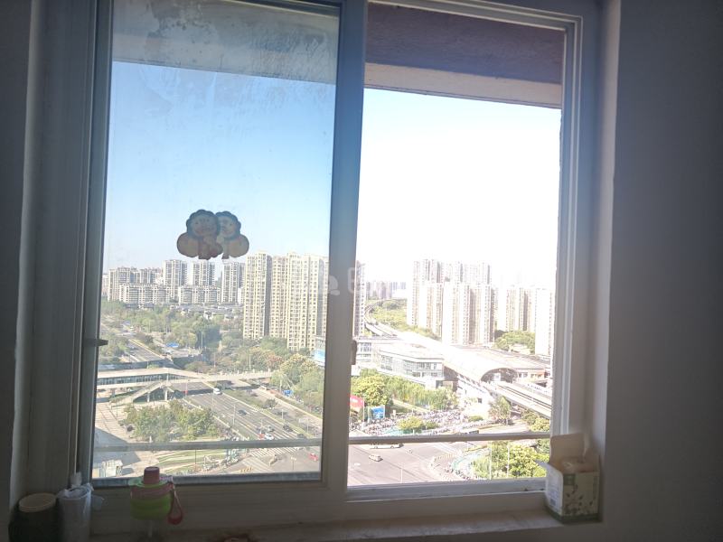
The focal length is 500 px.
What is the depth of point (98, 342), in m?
1.29
